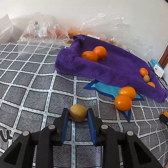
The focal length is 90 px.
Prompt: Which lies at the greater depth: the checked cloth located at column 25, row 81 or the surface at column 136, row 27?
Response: the surface at column 136, row 27

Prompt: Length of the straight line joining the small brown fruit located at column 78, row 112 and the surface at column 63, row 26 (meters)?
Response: approximately 0.332 meters

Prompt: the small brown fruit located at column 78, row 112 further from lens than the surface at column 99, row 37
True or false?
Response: false

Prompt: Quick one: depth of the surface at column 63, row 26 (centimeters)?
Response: approximately 28.6 centimeters

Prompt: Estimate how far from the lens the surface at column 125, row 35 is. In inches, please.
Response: approximately 14.8 inches

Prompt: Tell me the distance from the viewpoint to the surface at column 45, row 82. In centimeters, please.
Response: approximately 14.5 centimeters

